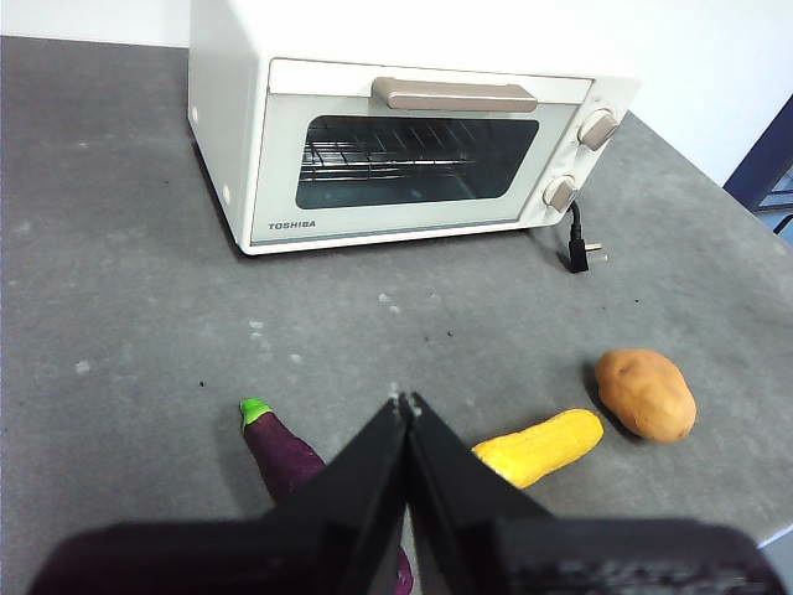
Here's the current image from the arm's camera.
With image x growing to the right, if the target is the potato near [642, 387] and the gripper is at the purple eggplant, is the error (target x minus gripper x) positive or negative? positive
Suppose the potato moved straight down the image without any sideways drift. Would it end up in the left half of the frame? no
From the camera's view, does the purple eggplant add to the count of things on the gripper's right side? no
